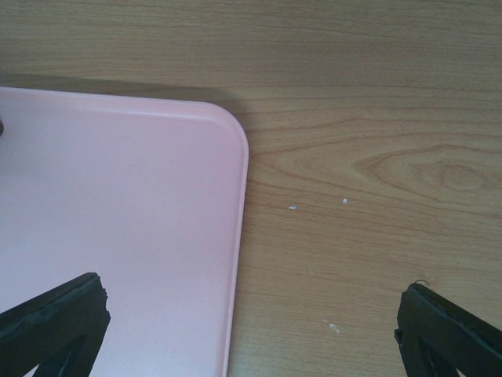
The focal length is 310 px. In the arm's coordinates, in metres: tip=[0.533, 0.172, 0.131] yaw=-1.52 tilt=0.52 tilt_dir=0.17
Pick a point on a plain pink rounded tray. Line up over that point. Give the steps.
Plain pink rounded tray: at (122, 188)
Where the gripper would land: (267, 249)
Offset right in the picture ~ -0.102 m
Offset up in the picture ~ 0.041 m
Picture right, in the arm's axes = (cos(yaw), sin(yaw)) = (cos(-1.52), sin(-1.52)) = (0.051, -0.999)
Picture up, in the arm's axes = (-sin(yaw), cos(yaw)) = (0.999, 0.051)
Move = offset right * picture right + offset up * picture up = -0.102 * (0.051, -0.999) + 0.041 * (0.999, 0.051) = (0.036, 0.104) m
Goal = tip + move = (0.533, 0.172) + (0.036, 0.104) = (0.569, 0.276) m
Distance to move = sqrt(0.036**2 + 0.104**2) = 0.110 m
Lined up already (within 0.02 m)? 0.110 >= 0.02, so no
